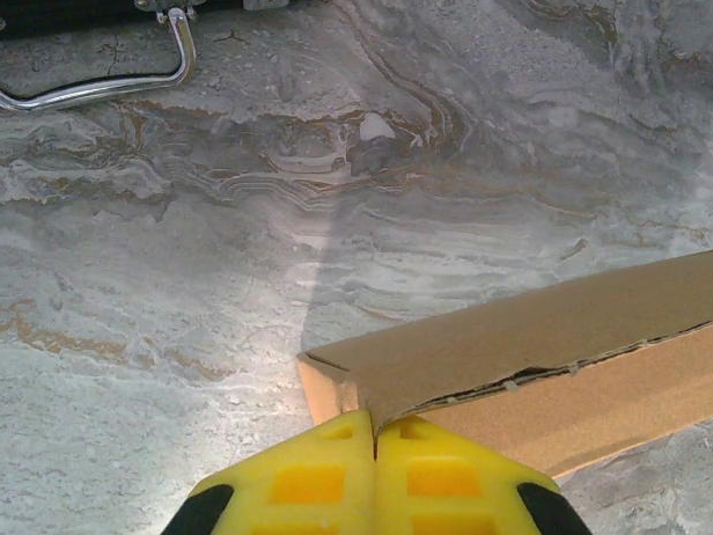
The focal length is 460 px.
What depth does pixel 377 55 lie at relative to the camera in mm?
284

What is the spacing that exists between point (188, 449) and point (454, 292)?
0.166 meters

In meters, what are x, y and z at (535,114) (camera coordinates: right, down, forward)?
(0.120, -0.103, 0.300)

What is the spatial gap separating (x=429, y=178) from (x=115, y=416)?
21.3cm

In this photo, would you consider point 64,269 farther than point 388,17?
No

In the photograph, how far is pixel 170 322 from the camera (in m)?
0.235

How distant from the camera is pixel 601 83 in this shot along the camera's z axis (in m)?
0.315

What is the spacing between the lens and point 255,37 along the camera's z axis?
27.0 centimetres

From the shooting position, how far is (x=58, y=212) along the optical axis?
0.764ft

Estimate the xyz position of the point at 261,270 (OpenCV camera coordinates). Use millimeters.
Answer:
(-52, 2, 248)

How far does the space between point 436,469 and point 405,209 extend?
0.212m

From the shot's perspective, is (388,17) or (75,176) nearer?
(75,176)

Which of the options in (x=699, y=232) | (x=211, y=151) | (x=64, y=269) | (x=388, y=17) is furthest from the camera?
(x=699, y=232)

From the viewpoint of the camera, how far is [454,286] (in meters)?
0.268

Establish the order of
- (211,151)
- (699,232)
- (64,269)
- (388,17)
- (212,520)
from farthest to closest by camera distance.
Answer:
1. (699,232)
2. (388,17)
3. (211,151)
4. (64,269)
5. (212,520)

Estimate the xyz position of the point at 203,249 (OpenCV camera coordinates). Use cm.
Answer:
(-8.2, -1.0, 24.4)

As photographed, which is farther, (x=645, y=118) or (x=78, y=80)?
(x=645, y=118)

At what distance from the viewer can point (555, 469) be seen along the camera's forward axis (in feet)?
0.350

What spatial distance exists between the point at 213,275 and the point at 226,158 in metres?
0.066

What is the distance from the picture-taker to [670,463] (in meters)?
0.275

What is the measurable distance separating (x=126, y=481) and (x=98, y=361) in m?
0.059

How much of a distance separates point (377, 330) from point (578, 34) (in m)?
0.258

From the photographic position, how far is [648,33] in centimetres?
33.2
